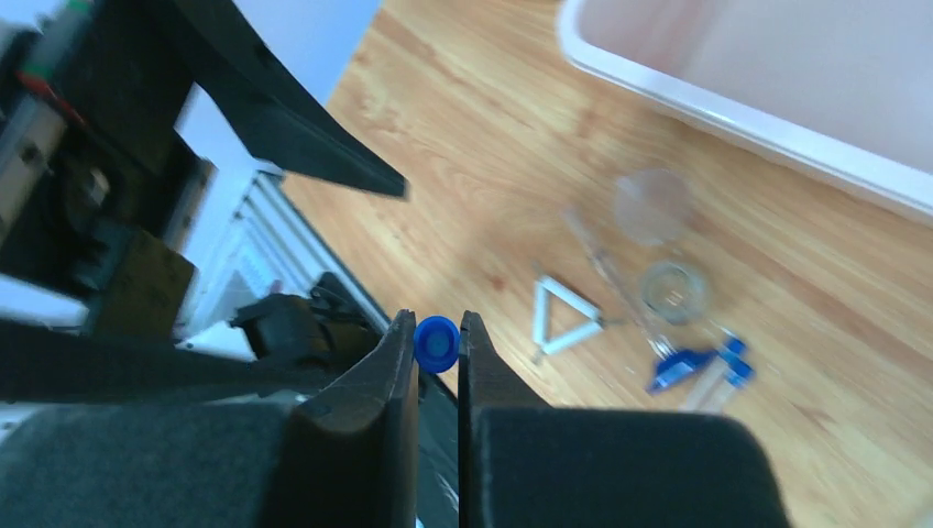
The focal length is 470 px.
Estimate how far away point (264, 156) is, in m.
0.213
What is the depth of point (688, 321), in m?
0.366
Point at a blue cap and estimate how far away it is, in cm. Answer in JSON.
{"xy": [436, 332], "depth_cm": 11.9}
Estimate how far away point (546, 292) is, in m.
0.424
